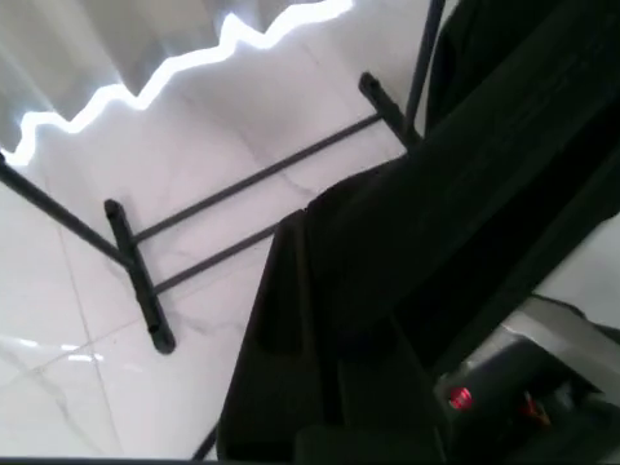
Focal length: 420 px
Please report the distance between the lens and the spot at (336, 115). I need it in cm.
108.1
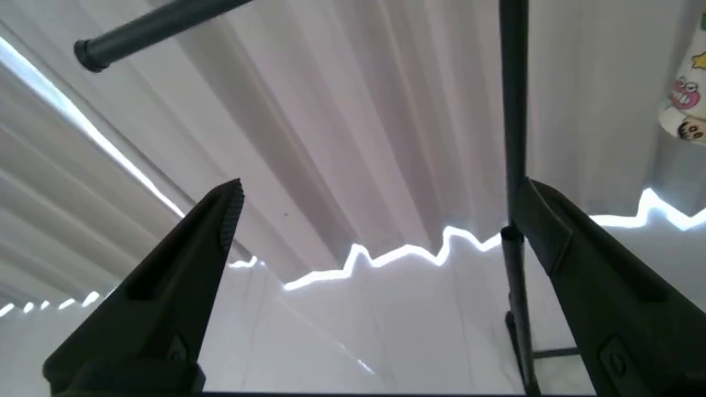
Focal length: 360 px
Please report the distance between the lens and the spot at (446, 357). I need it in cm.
106.9
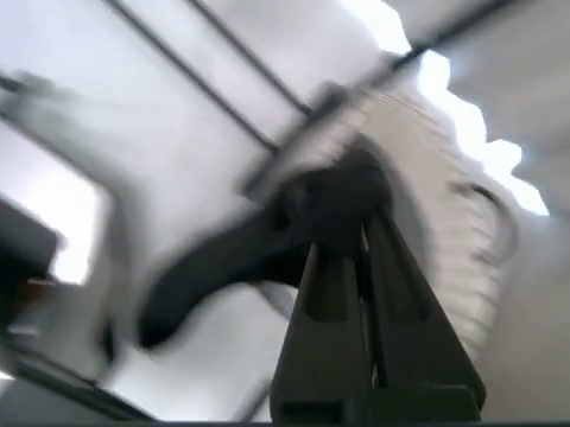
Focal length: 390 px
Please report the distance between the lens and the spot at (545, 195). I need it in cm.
123.4
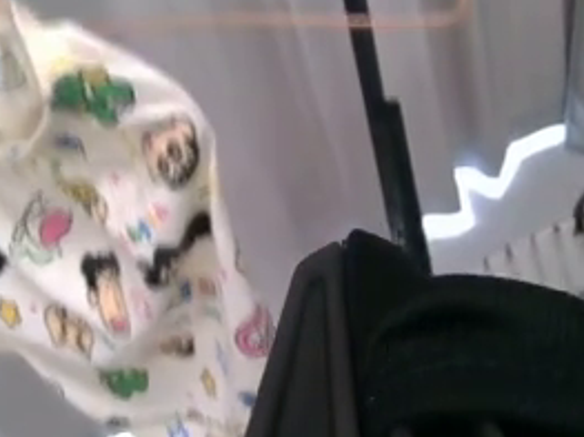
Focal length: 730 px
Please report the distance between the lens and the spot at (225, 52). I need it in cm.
117.3
